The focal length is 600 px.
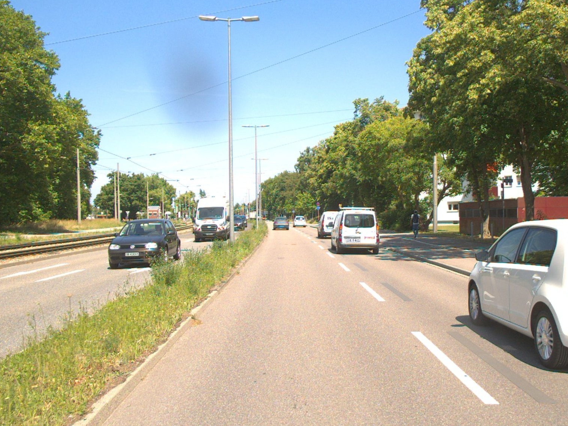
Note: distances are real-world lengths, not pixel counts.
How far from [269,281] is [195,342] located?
22.9ft

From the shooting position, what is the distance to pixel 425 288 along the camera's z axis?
42.4 feet

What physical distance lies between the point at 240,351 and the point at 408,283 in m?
7.69

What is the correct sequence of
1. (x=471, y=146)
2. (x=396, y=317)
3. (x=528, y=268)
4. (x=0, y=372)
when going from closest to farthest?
(x=0, y=372), (x=528, y=268), (x=396, y=317), (x=471, y=146)

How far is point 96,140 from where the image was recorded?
79941 millimetres

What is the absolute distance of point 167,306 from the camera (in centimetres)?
895

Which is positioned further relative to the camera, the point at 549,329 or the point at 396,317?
the point at 396,317

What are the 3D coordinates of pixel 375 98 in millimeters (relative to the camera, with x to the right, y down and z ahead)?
(10068, -11944, 65928)

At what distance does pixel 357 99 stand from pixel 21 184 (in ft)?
114

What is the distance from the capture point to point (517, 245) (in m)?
7.43

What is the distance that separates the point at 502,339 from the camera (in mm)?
7497

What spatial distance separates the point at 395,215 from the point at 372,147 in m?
8.10

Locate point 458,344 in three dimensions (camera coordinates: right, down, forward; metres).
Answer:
(2.14, 1.53, 7.31)

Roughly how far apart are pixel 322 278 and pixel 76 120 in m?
43.5

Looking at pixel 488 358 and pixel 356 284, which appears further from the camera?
pixel 356 284

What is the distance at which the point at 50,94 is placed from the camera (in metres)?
50.0

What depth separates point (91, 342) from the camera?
651 cm

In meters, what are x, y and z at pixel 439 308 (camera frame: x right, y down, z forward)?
(2.59, 1.52, 10.00)

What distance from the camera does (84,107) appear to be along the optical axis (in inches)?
2186

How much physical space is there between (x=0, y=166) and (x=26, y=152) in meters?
11.9

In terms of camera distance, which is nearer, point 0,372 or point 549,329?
point 0,372

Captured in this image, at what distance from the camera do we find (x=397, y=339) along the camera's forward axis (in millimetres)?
7620

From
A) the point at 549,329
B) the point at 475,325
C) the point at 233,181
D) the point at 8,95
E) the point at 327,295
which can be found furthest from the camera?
the point at 8,95
